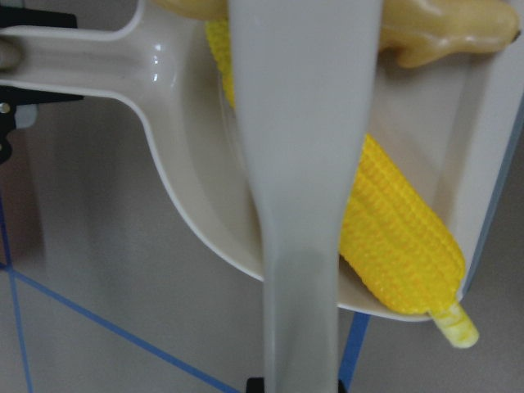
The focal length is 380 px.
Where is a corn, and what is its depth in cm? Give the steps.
Pixel: (403, 253)
Edge pixels: (365, 284), (441, 222)
Size in the image = √((441 - 365)² + (284 - 222)²) = 98 px
Physical size ≈ 4.7 cm
Depth = focal length × physical size / size in the image = 380 × 4.7 / 98 = 18.2 cm
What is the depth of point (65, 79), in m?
0.20
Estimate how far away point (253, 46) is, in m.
0.10
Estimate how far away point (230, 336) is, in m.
0.31
